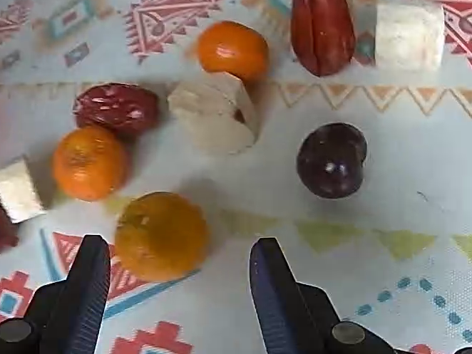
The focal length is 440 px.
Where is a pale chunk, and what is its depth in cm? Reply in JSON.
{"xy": [216, 114], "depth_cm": 17.7}
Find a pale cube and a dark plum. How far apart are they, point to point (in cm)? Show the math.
Pale cube: at (20, 190), depth ~ 18.8 cm
Dark plum: at (331, 169), depth ~ 14.6 cm
Offset across the image ~ 12.6 cm
Depth offset = 18.8 - 14.6 = 4.2 cm
Straight-line distance = sqrt(offset across the image**2 + depth offset**2) = sqrt(12.6**2 + 4.2**2) = 13.3 cm
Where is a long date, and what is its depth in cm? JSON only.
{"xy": [321, 33], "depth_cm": 17.8}
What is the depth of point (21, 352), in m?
0.07
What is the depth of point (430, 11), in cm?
15.6
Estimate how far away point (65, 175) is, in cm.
18.5
